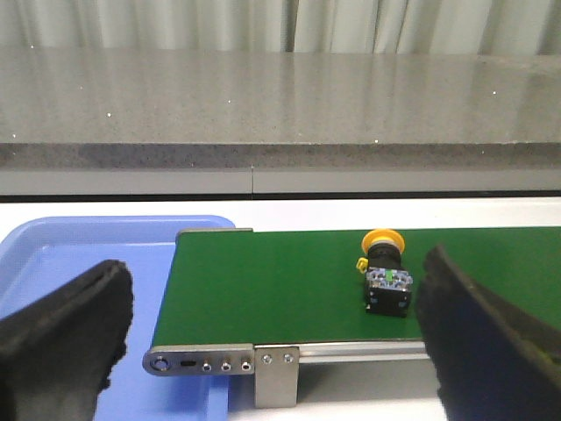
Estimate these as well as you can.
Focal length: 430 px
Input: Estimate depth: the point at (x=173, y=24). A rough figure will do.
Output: 110 cm
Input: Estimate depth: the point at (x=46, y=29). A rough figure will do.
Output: 110 cm
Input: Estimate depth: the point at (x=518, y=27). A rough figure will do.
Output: 115 cm
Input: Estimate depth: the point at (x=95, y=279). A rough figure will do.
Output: 9 cm
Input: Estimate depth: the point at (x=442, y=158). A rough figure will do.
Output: 62 cm
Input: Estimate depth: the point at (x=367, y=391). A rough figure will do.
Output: 37 cm
